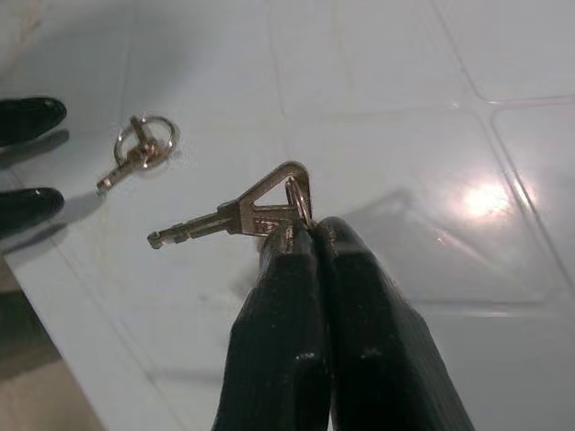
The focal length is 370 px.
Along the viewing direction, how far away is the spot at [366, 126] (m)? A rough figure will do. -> 0.21
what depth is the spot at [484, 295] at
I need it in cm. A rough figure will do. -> 15
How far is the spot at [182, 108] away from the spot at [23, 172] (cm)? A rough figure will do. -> 11
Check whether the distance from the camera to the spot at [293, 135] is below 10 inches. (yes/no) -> Yes
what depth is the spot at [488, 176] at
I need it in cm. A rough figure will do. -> 18
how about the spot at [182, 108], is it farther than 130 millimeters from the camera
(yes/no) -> Yes
